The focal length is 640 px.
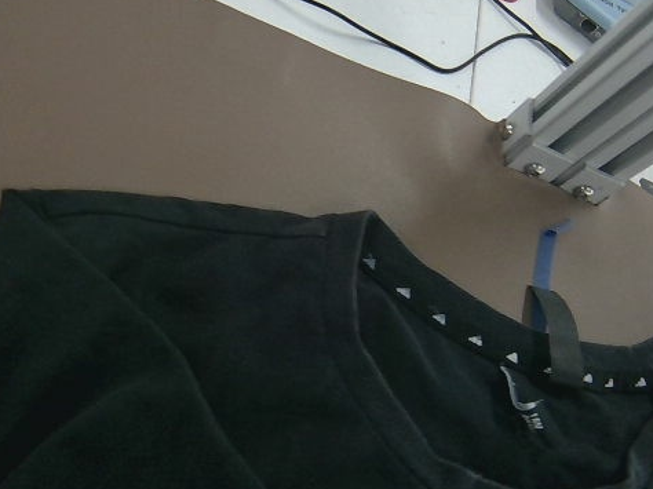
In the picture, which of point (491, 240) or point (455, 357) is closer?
point (455, 357)

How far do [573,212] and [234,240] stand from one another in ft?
0.646

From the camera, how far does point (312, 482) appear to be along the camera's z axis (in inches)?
9.44

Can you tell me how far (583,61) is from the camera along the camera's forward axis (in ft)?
1.033

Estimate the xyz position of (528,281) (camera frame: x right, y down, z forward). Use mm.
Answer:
(102, 19, 331)

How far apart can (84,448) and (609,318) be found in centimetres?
26.5

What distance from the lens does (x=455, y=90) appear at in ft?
1.771

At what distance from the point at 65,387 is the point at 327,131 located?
0.571 ft

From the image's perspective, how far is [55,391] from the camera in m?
0.217

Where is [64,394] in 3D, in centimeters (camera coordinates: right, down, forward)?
(-9.2, 5.3, 21.8)

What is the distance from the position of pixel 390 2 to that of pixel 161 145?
0.341 metres

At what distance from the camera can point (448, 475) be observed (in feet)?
0.858

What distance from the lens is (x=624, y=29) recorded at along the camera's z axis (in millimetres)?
293

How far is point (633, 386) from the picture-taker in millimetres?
326

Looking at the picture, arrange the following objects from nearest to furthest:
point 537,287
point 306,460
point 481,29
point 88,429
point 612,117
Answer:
point 88,429
point 306,460
point 612,117
point 537,287
point 481,29

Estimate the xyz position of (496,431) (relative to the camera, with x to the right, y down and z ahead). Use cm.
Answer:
(7.5, 8.2, 28.2)

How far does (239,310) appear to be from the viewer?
26.0 cm

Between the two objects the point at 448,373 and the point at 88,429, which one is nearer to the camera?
the point at 88,429

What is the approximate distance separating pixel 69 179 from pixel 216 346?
0.092m

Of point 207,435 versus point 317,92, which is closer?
point 207,435

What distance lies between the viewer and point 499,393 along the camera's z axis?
0.292 metres

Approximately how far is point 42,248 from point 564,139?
0.254 m

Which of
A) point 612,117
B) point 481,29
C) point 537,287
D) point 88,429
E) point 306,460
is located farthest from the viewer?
point 481,29
